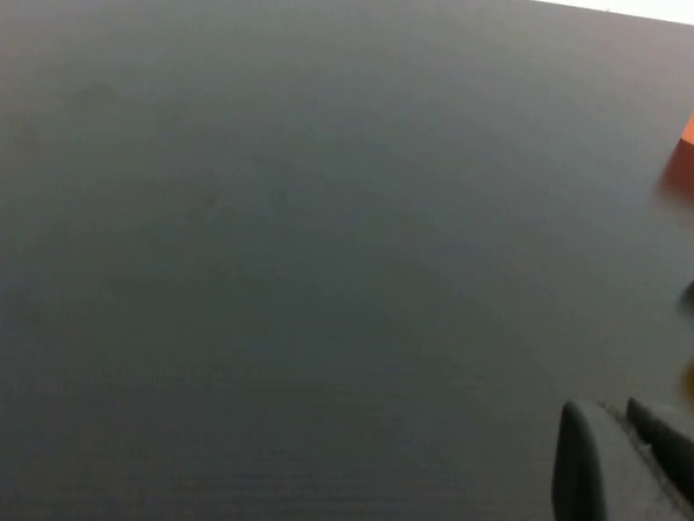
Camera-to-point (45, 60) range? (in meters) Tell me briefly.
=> From the viewpoint of this photo, point (45, 60) is 0.357 m away.
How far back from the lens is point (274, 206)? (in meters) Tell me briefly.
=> The distance from the camera to point (274, 206) is 0.292 m.
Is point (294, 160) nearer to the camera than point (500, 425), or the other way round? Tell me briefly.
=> Depth-wise, of point (500, 425) and point (294, 160), the nearer is point (500, 425).
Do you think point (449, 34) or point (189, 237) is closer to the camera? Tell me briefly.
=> Weighing point (449, 34) against point (189, 237) for camera distance, the nearer is point (189, 237).
